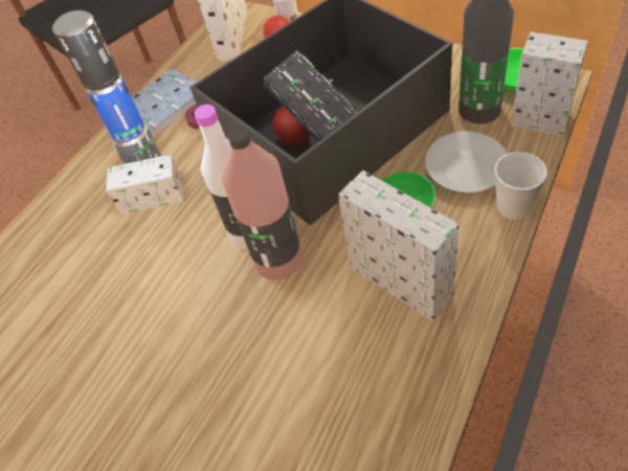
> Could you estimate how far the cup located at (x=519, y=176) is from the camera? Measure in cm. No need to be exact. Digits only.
108
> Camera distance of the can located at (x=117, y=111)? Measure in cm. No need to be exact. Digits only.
112
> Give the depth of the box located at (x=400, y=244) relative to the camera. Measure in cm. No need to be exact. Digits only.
89
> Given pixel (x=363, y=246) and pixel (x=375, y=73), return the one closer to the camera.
pixel (x=363, y=246)
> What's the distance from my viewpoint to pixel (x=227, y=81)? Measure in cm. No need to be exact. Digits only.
121
